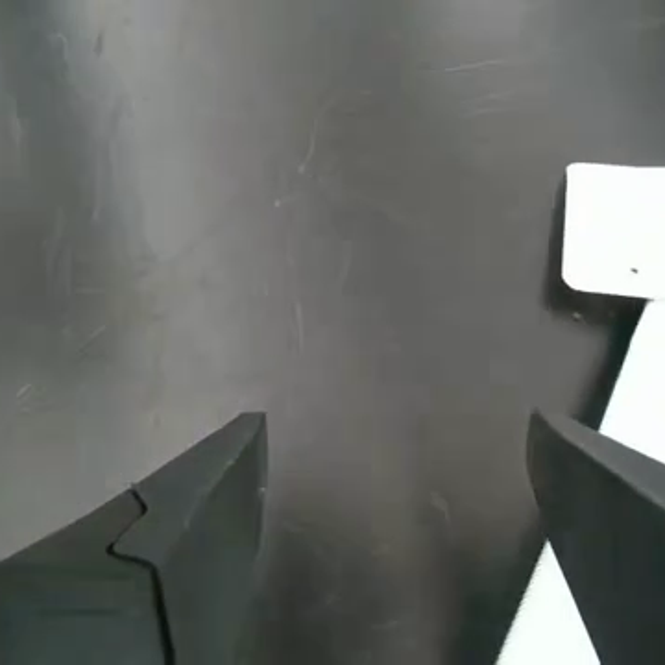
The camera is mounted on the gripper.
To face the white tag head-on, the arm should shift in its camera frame up.
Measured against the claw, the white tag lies right.
